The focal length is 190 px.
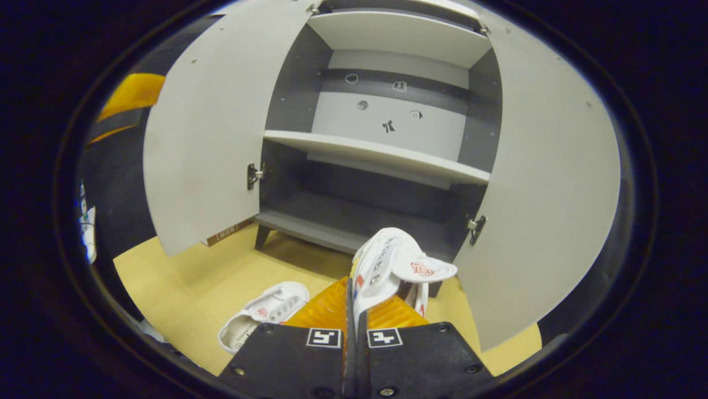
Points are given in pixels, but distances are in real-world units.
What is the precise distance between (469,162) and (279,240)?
554mm

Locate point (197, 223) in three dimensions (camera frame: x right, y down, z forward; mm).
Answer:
(-256, 42, 220)

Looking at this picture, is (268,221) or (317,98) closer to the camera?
(268,221)

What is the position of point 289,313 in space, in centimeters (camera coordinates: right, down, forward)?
(-9.7, 19.5, 21.8)

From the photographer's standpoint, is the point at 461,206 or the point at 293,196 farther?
the point at 293,196

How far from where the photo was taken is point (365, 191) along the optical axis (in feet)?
1.862

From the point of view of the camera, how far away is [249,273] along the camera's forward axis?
325 millimetres

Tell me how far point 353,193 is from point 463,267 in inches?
15.74

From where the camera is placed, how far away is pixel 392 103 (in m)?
0.510

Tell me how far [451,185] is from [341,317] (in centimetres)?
51.3

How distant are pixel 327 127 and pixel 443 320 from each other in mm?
693

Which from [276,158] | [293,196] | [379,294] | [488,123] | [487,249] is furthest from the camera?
[293,196]

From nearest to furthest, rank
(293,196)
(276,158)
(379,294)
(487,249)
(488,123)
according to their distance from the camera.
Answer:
(379,294)
(487,249)
(488,123)
(276,158)
(293,196)

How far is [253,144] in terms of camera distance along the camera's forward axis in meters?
0.318

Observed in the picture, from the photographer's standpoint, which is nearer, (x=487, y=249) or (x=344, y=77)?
(x=487, y=249)

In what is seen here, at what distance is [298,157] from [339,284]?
1.556 ft

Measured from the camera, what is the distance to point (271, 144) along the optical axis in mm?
380

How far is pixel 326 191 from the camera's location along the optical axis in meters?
0.592

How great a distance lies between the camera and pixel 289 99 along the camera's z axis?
39.6 centimetres

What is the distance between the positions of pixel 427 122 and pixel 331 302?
582 mm

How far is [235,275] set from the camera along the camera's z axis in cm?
30.6

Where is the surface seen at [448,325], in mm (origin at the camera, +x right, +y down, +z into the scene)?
(46, 68, 60)

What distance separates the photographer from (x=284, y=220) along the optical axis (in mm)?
367
